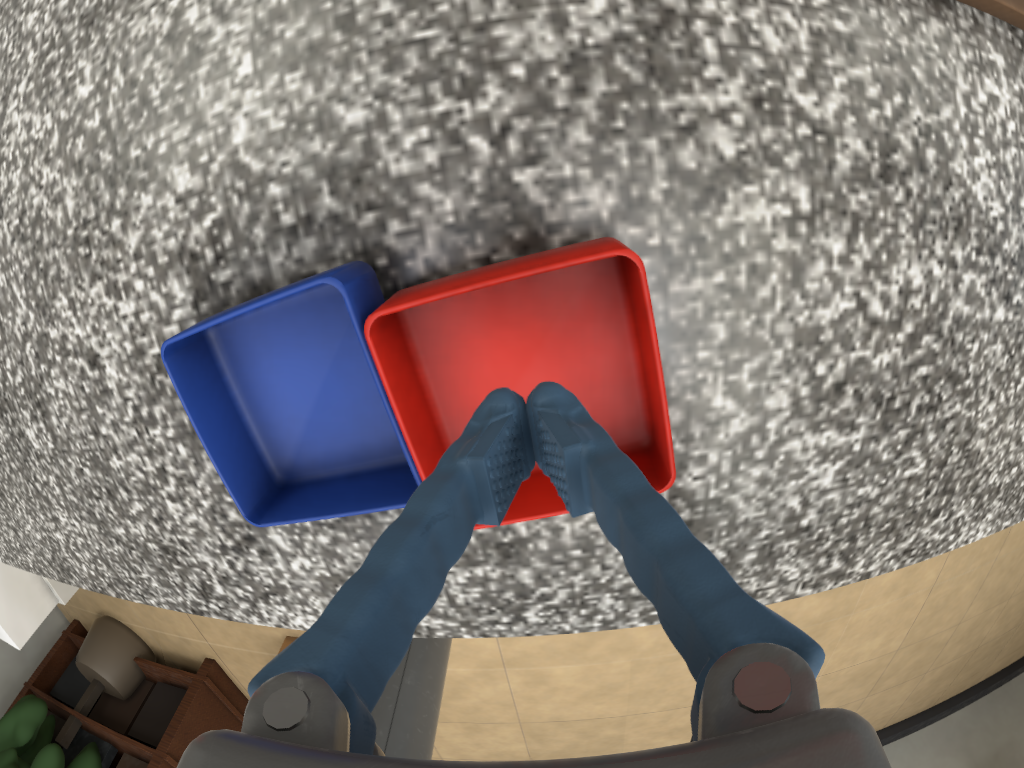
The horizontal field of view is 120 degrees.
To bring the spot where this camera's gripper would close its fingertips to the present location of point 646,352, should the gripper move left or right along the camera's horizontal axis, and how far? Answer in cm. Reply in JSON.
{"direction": "right", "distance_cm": 5.5}

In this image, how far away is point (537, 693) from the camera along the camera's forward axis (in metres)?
1.798

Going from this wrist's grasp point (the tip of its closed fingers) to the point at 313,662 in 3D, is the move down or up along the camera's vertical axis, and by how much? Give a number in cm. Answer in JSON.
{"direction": "down", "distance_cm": 3.8}

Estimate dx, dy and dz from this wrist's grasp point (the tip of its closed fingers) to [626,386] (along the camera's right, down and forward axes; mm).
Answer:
(53, -13, 75)

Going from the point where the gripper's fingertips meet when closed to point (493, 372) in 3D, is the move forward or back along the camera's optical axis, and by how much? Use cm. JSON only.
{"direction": "forward", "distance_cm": 7.5}

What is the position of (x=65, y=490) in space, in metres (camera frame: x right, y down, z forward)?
(-0.429, 0.102, 0.324)

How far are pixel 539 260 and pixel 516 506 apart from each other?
12.4 cm

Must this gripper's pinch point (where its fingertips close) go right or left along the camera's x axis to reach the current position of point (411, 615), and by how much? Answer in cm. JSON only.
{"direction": "left", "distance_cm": 3.1}

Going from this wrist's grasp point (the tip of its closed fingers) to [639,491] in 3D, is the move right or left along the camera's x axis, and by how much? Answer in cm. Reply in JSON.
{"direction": "right", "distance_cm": 2.4}

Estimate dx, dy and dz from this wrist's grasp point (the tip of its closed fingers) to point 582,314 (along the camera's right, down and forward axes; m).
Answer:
(0.028, -0.048, 0.061)

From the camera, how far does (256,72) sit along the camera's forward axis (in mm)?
194

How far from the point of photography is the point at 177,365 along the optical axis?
0.221 meters

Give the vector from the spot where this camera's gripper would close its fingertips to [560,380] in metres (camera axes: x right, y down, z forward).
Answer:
(0.018, -0.016, 0.075)

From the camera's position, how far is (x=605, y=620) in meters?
0.330

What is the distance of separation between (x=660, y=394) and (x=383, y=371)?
121mm

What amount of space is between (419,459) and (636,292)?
4.93 inches

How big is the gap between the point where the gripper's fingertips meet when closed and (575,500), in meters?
0.043

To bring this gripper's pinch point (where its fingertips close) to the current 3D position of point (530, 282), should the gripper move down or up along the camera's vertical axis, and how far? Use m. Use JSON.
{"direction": "up", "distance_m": 0.063}

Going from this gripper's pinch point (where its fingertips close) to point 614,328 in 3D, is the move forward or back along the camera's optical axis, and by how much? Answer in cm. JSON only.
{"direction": "forward", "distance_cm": 6.3}

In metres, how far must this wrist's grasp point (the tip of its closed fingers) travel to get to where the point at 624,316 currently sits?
0.091
